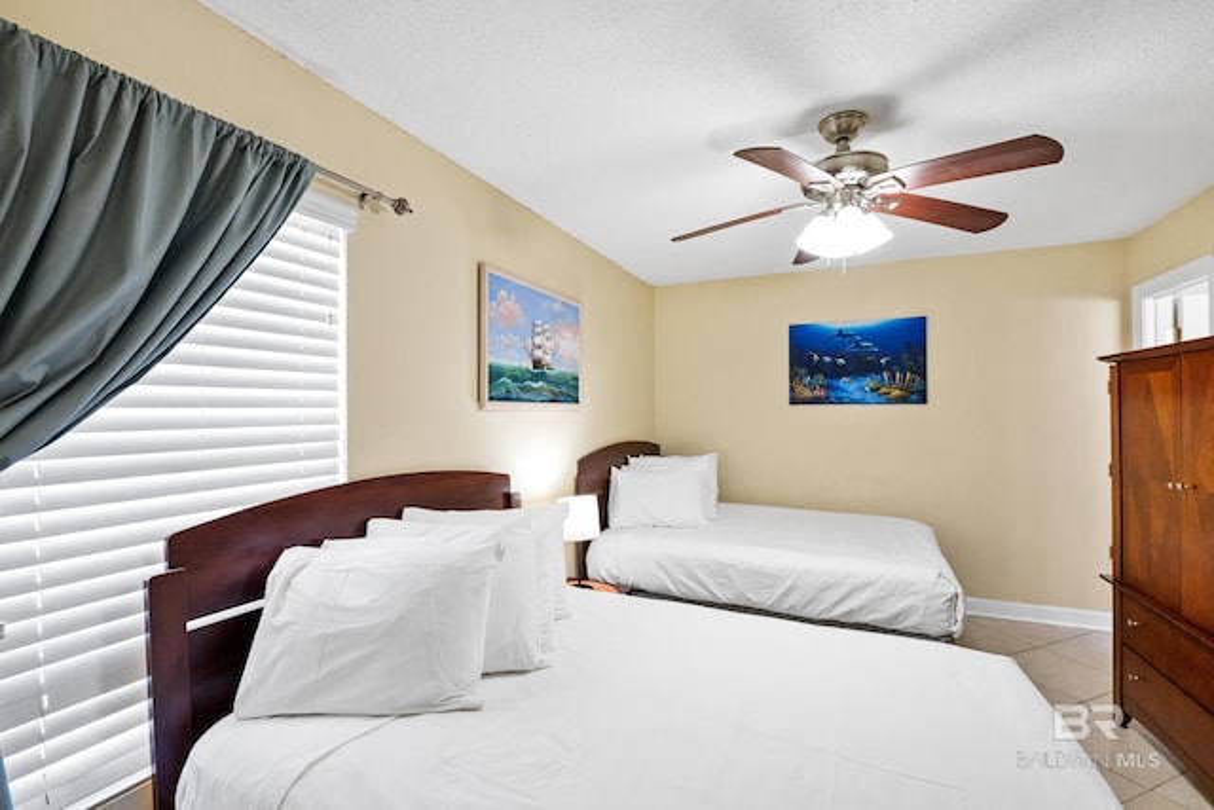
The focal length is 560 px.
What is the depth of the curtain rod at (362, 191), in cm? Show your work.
Endpoints: (316, 174), (413, 211)
Real span ≈ 35.3 cm
Apparent span = √((413 - 316)² + (211 - 174)²) = 104 px
Depth = focal length × real span / apparent span = 560 × 35.3 / 104 = 190.1 cm
